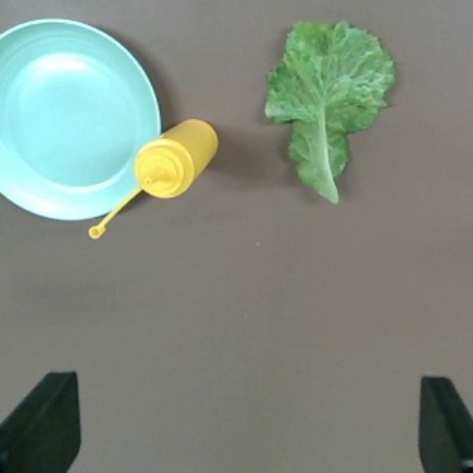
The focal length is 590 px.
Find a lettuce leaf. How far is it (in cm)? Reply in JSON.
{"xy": [327, 92], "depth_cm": 56.1}
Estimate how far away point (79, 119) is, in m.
0.59
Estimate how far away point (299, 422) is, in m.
0.67
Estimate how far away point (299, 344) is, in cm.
64.3
